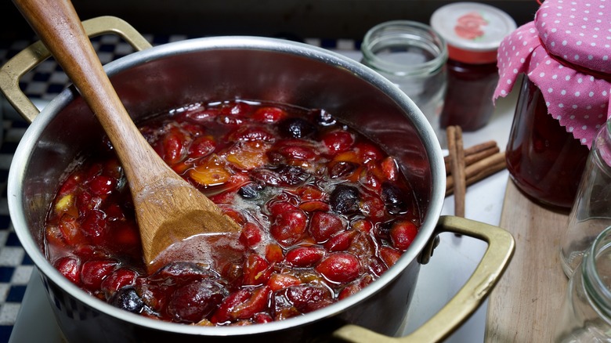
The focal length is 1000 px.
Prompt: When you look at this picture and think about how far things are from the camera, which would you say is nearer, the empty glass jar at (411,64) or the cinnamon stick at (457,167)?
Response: cinnamon stick

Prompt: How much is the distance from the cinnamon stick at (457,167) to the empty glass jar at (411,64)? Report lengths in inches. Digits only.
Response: 4.9

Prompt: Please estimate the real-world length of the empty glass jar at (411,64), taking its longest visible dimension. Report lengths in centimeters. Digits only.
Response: 9.8

